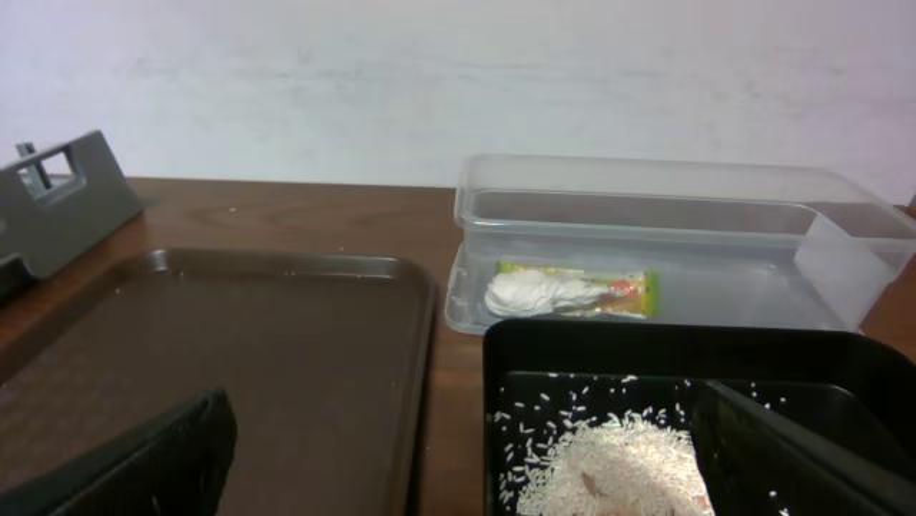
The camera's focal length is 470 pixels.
Q1. Move the end effector until it points at the rice at (616, 470) — how far in each direction, sideways and vertical?
a. left 9 cm, up 15 cm b. right 9 cm, up 15 cm c. left 9 cm, down 15 cm d. right 9 cm, down 15 cm
A1. d

Q2. what's the forward distance to the rice at (616, 470) from the fingertips along the gripper's axis
a. 34 cm b. 11 cm c. 20 cm
A2. b

